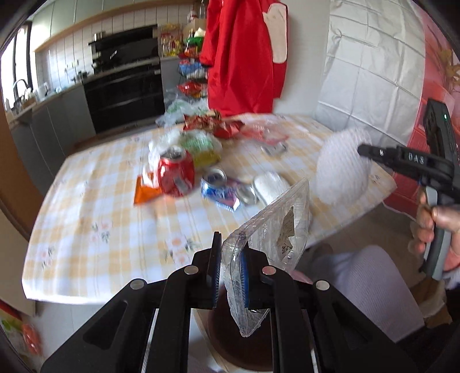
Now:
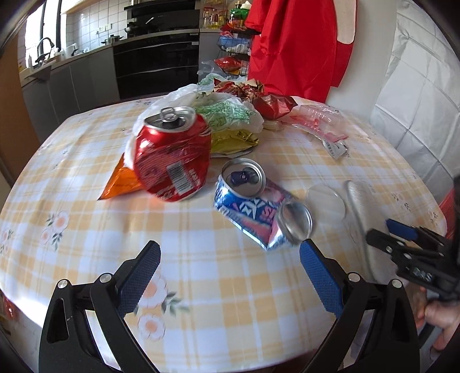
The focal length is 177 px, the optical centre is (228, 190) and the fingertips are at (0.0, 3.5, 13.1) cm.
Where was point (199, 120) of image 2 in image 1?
[186, 153]
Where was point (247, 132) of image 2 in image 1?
[213, 153]
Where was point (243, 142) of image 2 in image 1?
[211, 159]
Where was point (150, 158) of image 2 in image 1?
[166, 176]
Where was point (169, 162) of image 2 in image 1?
[175, 177]
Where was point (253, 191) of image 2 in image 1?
[221, 184]
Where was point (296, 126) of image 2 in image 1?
[246, 139]
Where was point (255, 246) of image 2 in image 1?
[227, 210]
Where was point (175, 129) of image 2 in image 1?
[176, 160]
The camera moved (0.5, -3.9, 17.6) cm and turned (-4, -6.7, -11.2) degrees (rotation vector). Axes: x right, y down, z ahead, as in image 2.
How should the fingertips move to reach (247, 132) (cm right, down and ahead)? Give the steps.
Same point in image 1: (213, 153)
Lens distortion: small
Corrected for the turn = (213, 153) rotated by (4, 6.7, 11.2) degrees = (242, 140)
Parallax in y = 140 - 132 = 8 px, too small to triangulate
Depth by eye ≈ 26.5 cm
Right of the camera ≈ 2.9 cm
Down from the camera ≈ -9.1 cm
From the fingertips = (right, down, depth) - fingertips = (2.9, -9.1, 26.5) - (0.0, 3.5, 13.1) = (2.9, -12.6, 13.4) cm
Between the fingers? no
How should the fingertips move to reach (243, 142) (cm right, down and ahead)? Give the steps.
Same point in image 1: (211, 159)
Lens distortion: small
Corrected for the turn = (211, 159) rotated by (4, 6.7, 11.2) degrees = (239, 146)
Parallax in x = 239 - 243 = -4 px, too small to triangulate
Depth by eye ≈ 27.4 cm
Right of the camera ≈ 2.3 cm
Down from the camera ≈ -7.7 cm
From the fingertips = (right, down, depth) - fingertips = (2.3, -7.7, 27.4) - (0.0, 3.5, 13.1) = (2.3, -11.2, 14.3) cm
Between the fingers? no
